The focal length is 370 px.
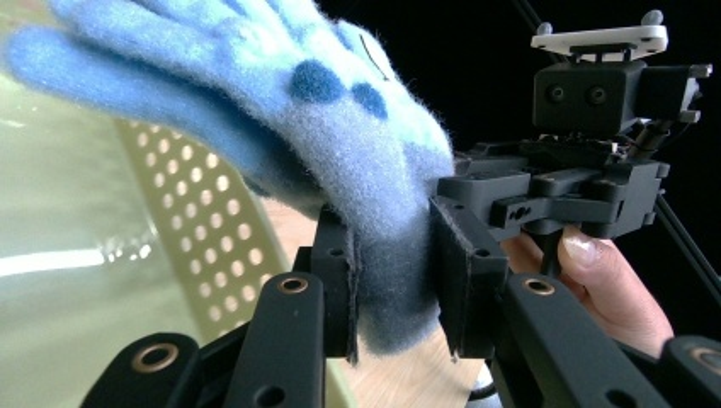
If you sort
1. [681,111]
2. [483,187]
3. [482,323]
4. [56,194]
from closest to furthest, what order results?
[482,323], [483,187], [681,111], [56,194]

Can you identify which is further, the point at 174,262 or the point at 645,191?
the point at 174,262

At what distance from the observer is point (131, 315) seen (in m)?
0.200

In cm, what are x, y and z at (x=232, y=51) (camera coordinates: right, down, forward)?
(-3.0, -3.6, 8.6)

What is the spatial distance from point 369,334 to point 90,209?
0.645 ft

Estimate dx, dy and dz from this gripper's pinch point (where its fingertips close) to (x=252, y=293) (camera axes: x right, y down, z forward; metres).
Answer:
(-0.068, 0.041, 0.087)

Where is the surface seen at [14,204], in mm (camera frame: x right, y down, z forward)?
(-174, 0, 185)

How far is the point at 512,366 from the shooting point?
0.068 m

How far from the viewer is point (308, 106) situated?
8.7 centimetres

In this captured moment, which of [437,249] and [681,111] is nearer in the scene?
[437,249]

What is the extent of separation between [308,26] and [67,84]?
6.6 centimetres

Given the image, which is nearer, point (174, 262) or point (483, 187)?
point (483, 187)

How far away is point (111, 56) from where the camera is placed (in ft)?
0.285

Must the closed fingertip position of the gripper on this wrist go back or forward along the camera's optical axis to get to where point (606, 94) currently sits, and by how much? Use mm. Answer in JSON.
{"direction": "forward", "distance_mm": 56}

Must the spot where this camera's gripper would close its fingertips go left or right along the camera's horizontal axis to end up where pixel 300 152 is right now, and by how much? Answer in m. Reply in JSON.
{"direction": "left", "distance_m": 0.024}

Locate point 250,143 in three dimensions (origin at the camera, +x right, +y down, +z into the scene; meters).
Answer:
(-0.028, -0.016, 0.094)

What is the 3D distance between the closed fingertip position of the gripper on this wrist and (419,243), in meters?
0.020

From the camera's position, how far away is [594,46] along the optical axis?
17.4 centimetres

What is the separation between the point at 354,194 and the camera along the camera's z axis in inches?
3.55

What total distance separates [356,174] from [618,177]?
114mm

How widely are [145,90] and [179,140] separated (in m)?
0.141

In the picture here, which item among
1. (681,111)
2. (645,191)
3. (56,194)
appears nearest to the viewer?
(645,191)

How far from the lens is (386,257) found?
92mm

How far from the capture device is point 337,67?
94 millimetres

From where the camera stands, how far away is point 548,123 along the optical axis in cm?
19.4

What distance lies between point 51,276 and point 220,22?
171 millimetres
